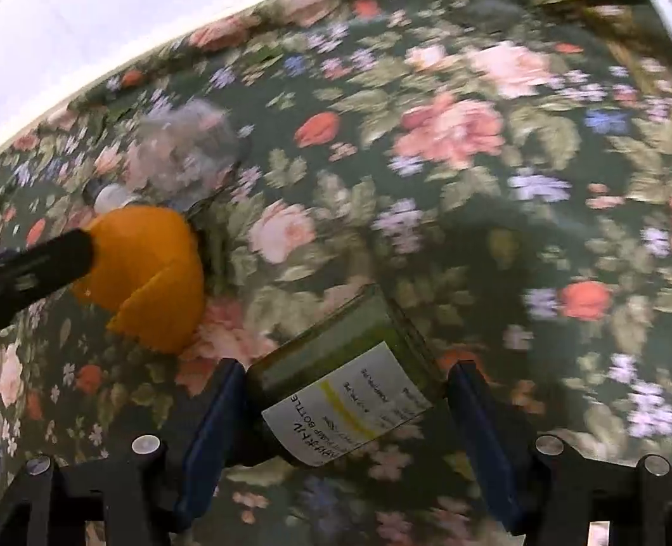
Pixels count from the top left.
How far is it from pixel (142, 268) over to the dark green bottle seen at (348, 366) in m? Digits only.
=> 0.113
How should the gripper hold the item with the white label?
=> Grip it gently but firmly around its sides so it doesn't slip or get squashed.
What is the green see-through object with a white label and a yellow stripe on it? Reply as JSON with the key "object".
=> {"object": "bottle"}
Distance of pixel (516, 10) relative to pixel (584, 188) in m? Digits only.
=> 0.174
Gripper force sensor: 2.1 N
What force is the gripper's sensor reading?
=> The gripper force sensor reads 2.1 N.
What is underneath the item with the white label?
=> A flower-patterned cloth
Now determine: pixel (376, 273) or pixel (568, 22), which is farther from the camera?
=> pixel (568, 22)
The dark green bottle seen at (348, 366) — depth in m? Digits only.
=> 0.096
